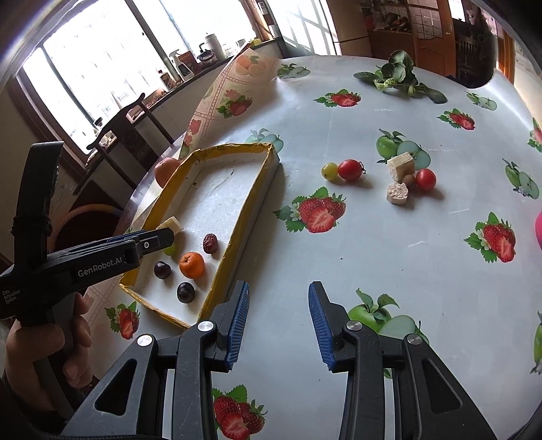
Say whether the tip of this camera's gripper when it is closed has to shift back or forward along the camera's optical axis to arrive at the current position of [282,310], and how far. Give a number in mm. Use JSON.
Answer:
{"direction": "forward", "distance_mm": 81}

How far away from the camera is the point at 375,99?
1.062ft

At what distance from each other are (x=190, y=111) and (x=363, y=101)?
1.227 m

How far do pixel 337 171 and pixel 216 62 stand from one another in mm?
1473

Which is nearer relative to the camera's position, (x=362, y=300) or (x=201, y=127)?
(x=362, y=300)

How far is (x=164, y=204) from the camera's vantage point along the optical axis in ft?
1.121

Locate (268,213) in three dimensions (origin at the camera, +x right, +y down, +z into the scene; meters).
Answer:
(-0.011, -0.027, 0.292)

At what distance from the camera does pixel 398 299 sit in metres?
0.173

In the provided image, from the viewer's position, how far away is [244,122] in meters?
0.422

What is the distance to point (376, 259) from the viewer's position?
205 mm

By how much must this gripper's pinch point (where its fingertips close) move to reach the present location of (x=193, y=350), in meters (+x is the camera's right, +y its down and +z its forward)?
(-0.031, 0.006, -0.067)

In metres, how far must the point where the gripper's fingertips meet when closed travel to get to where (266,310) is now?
0.100

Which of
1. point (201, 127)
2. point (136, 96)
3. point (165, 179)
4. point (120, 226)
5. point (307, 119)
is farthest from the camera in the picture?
point (136, 96)

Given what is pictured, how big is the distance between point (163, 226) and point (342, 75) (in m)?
0.503

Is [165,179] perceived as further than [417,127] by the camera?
Yes

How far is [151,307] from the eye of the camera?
0.211 meters

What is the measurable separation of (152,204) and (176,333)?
12.04 inches

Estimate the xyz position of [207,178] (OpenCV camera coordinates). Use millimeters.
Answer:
(-135, -108, 385)

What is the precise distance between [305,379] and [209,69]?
5.264 feet

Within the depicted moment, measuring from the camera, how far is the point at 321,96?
363 millimetres

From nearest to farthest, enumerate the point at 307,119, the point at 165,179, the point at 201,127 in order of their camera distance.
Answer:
the point at 307,119, the point at 165,179, the point at 201,127

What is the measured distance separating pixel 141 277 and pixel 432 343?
41.5 cm

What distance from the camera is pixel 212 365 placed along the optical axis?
6.5 centimetres

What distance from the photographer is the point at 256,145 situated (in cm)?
33.3

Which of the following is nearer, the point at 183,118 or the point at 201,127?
the point at 201,127

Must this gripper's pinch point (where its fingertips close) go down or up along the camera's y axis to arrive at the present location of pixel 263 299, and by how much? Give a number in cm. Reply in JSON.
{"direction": "down", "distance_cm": 3.7}

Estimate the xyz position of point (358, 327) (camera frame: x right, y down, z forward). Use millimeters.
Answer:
(34, 39, 75)
